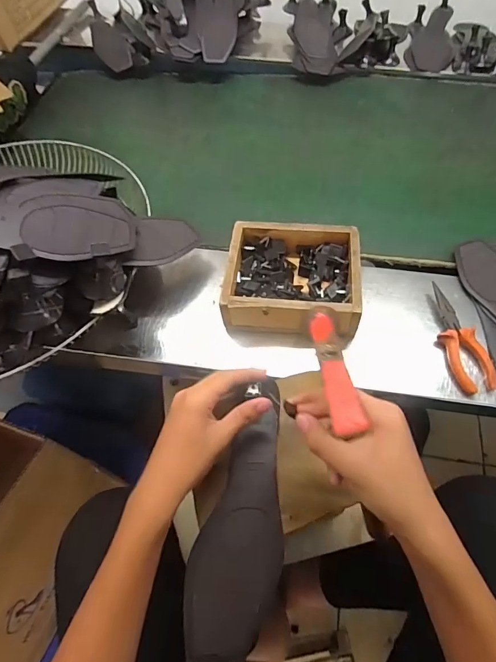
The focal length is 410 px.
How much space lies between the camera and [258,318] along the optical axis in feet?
1.837

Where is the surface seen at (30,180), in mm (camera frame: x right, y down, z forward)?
(-268, -192, 523)

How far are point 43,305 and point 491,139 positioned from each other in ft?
2.674

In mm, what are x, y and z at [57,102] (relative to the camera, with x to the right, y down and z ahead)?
(-459, -565, 993)

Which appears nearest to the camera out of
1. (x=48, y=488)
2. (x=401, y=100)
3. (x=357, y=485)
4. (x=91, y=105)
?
(x=357, y=485)

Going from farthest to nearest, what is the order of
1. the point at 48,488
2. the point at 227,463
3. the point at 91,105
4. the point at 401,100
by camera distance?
the point at 91,105
the point at 401,100
the point at 48,488
the point at 227,463

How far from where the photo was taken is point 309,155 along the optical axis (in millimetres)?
765

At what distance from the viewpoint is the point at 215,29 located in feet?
2.889

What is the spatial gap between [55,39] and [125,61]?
0.185m

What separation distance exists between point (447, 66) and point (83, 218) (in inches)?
34.51

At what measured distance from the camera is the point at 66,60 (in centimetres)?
101.4

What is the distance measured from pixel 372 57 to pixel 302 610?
1.360m

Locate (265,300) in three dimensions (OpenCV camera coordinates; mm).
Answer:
(25, -42, 510)

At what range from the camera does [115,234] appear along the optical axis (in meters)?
0.508

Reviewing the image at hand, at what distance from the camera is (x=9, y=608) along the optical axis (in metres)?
0.714

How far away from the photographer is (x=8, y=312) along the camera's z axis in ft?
1.594

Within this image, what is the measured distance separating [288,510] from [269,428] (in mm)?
82

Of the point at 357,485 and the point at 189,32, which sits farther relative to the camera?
the point at 189,32

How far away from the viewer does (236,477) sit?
44.2 centimetres

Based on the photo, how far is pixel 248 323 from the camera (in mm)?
562

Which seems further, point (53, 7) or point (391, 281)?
point (53, 7)

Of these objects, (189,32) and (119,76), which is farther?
(119,76)

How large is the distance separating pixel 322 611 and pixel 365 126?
1.169 m
